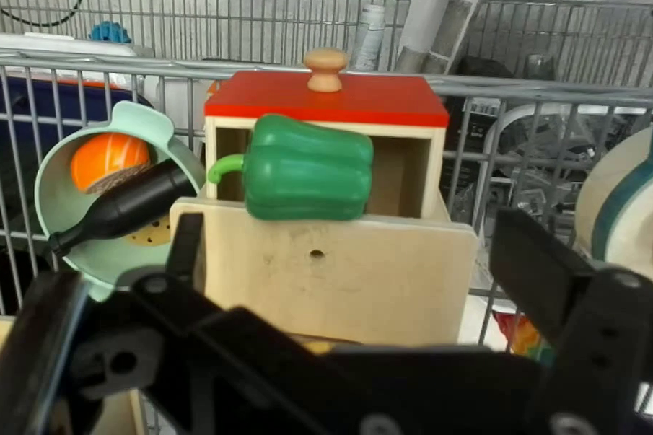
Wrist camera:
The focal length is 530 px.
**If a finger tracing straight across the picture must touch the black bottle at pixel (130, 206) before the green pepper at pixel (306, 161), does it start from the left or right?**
Left.

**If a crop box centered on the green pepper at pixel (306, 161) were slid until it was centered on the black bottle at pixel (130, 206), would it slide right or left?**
Left.

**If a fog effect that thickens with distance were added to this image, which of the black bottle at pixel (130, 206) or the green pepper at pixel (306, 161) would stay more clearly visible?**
The green pepper.

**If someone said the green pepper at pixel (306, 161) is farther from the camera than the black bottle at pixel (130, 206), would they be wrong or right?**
Wrong.

